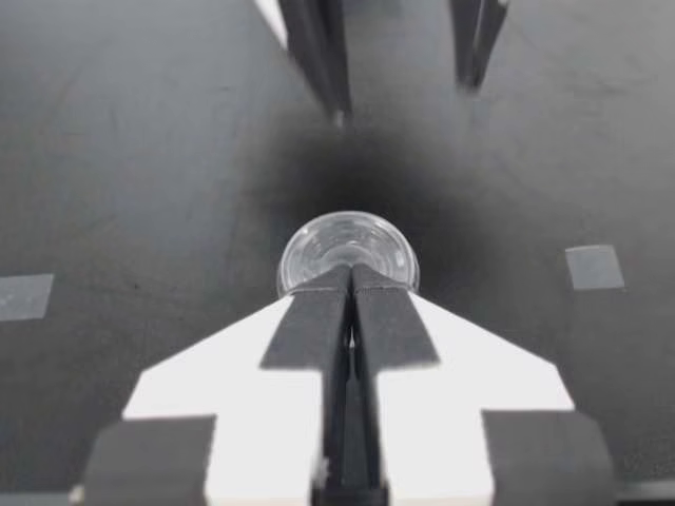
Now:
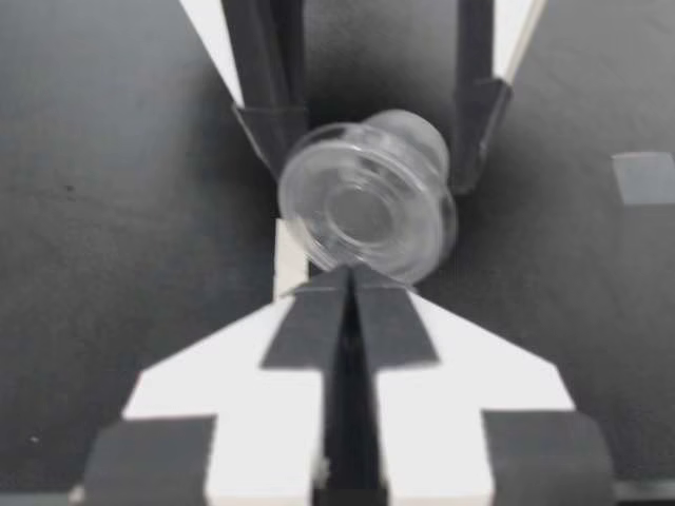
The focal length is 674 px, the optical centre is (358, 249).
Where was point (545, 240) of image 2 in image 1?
[512, 320]
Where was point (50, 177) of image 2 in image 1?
[119, 277]
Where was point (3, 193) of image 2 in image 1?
[83, 291]
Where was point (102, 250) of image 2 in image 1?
[164, 336]
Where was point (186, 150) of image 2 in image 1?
[226, 252]
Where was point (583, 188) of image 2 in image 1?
[542, 275]
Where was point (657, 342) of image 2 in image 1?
[600, 400]
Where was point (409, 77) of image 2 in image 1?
[402, 186]
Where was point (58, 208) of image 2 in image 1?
[127, 303]
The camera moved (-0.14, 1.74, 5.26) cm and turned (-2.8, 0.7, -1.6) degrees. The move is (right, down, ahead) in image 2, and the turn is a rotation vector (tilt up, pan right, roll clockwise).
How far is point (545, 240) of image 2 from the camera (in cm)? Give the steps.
Same point in image 1: (512, 320)
Lens distortion: small
With the camera's turn undone = (512, 320) rotated by (2.8, -0.7, 1.6) degrees = (501, 291)
Shift in y = 291 − 240 = 51 px
Pixels from centre = 291 − 249 = 42 px
Depth = (focal length × move down − pixels from centre × move ahead) ÷ shift = (674 × 1.74 − 42 × 5.26) ÷ 51 = (1172.76 − 220.92) ÷ 51 = 951.84 ÷ 51 = 18.7 cm
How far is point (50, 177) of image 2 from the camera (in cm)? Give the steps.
Same point in image 1: (119, 277)
Lens distortion: small
With the camera's turn undone = (119, 277) rotated by (2.8, -0.7, 1.6) degrees = (110, 237)
Shift in x = 110 − 50 = 60 px
Pixels from centre = 110 − 358 = -248 px
Depth = (focal length × move right − pixels from centre × move ahead) ÷ shift = (674 × (-0.14) − (-248) × 5.26) ÷ 60 = (-94.36 − (-1304.48)) ÷ 60 = 1210.12 ÷ 60 = 20.2 cm
